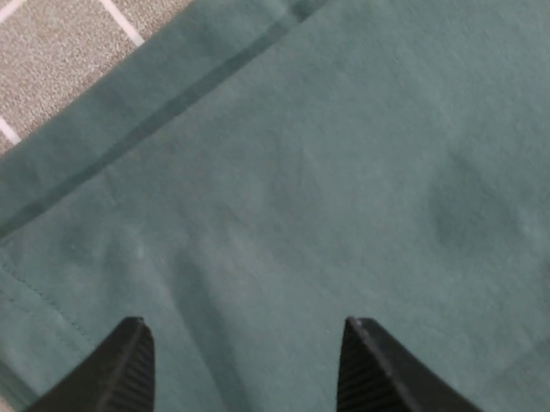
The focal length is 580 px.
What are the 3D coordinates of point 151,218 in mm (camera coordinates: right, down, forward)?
(-38, 4, 177)

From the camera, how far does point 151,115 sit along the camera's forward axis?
17.3 centimetres

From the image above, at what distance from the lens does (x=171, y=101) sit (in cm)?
17.2

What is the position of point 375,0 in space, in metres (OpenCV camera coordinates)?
(0.029, -0.061, 0.174)

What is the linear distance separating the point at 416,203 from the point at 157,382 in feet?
0.323

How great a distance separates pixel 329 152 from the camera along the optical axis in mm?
174

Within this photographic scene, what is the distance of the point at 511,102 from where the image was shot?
0.586 feet

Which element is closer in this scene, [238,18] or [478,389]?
[238,18]

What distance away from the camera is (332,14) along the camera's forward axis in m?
0.173

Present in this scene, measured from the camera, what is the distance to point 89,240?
175 mm

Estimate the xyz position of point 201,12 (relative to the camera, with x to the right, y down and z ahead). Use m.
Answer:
(-0.022, -0.058, 0.172)

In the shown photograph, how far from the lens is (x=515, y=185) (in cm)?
18.3

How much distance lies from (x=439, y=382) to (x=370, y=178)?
0.307 feet

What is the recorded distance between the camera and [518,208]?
0.606 feet

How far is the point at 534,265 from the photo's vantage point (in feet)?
0.618

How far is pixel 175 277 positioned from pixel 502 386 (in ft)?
0.366

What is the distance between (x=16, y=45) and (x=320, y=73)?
0.296ft

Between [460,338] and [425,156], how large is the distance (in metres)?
0.059

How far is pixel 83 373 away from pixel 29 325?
0.098 metres

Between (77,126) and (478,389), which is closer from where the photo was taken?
(77,126)
